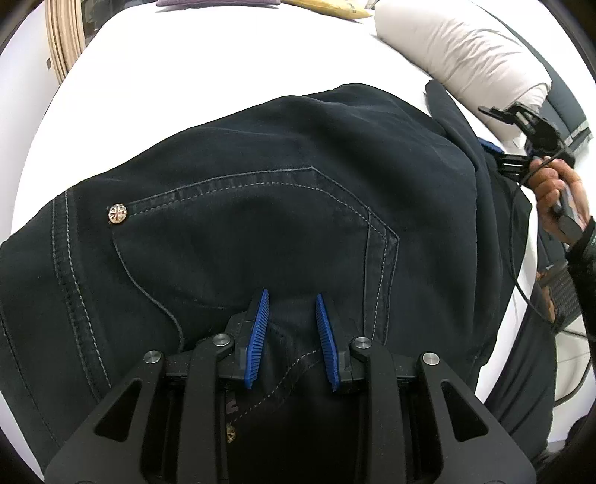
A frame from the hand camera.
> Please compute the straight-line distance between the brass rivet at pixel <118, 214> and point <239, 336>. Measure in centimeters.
10.3
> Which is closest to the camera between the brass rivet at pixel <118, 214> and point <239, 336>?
point <239, 336>
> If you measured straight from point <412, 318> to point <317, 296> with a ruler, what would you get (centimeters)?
7.5
